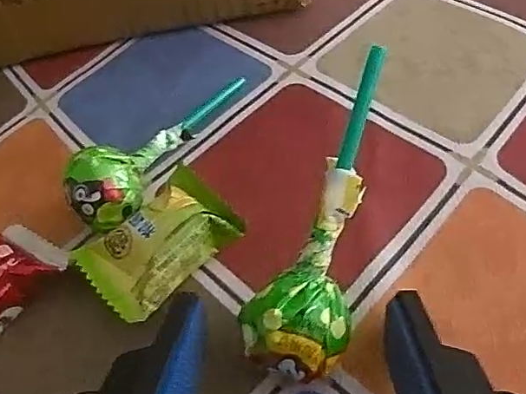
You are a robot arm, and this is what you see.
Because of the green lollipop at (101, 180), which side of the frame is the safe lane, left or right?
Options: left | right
right
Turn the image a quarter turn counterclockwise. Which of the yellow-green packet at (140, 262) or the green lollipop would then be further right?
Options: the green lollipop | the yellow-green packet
the yellow-green packet
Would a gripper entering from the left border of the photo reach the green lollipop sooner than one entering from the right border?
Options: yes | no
yes
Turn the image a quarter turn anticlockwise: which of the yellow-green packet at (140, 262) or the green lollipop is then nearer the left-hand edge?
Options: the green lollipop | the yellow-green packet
the green lollipop
